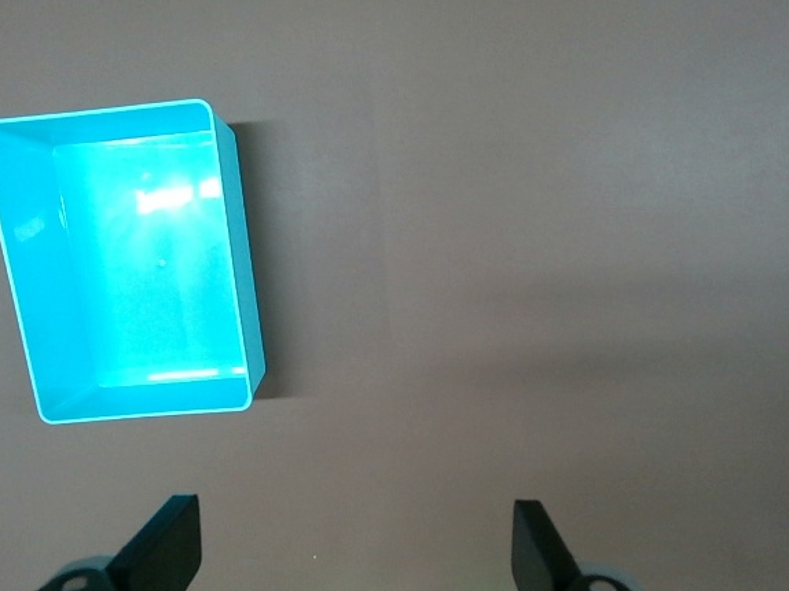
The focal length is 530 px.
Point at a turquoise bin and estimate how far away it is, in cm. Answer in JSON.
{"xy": [118, 209], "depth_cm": 63.9}
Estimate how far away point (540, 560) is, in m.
0.12
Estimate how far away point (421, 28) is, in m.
0.59
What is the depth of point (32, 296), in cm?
58.2
